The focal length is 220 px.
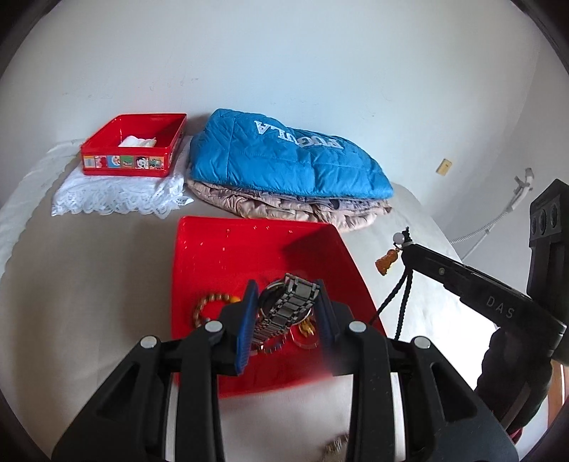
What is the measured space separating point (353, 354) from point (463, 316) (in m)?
0.58

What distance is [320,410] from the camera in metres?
0.21

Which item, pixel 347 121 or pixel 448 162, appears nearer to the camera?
pixel 347 121

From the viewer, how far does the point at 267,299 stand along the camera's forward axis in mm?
114

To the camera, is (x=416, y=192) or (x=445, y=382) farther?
(x=416, y=192)

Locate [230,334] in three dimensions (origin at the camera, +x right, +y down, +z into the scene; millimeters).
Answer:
(-21, 38, 76)

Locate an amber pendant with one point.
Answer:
(386, 261)

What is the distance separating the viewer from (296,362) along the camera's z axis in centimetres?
25.2

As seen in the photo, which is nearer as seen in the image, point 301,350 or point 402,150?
point 301,350

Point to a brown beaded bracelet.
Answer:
[208,306]

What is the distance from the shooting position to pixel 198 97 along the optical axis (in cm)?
49.0

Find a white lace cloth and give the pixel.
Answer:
[117, 195]

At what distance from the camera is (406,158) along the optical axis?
79.1 centimetres

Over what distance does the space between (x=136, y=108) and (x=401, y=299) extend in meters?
0.84

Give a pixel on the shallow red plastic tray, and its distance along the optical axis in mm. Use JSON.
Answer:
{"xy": [228, 249], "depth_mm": 348}

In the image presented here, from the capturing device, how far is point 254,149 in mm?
403

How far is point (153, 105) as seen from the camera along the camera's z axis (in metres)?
0.46

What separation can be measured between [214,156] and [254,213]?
0.13 m

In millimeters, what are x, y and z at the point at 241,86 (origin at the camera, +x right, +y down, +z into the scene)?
(-124, -411, 497)

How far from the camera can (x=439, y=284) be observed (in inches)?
18.08

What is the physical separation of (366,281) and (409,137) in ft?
2.21

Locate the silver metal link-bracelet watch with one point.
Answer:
(285,306)
